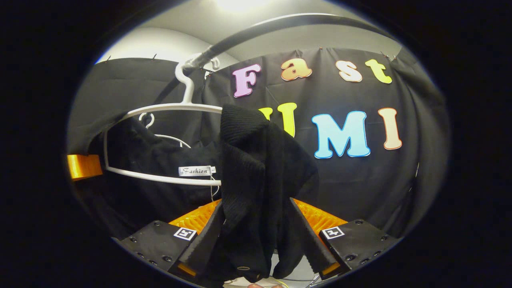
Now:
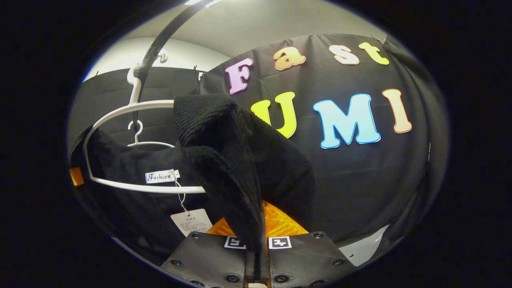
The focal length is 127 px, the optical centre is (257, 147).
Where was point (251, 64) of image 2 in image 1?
[258, 71]
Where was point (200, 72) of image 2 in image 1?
[206, 71]
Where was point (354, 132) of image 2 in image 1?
[346, 146]
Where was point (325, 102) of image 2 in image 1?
[323, 115]
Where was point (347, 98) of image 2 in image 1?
[344, 114]
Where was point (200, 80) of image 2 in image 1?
[206, 79]
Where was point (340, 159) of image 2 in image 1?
[331, 168]
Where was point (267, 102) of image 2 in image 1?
[269, 110]
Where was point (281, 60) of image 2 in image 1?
[288, 70]
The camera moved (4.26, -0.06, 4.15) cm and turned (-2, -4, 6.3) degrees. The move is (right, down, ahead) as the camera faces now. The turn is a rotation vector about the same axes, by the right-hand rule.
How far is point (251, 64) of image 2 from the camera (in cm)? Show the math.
Same point in image 1: (258, 71)
Lens distortion: too large to triangulate
Depth by eye ≈ 79.9 cm
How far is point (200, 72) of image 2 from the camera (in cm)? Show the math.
Same point in image 1: (206, 71)
Lens distortion: too large to triangulate
Depth by eye ≈ 105.2 cm
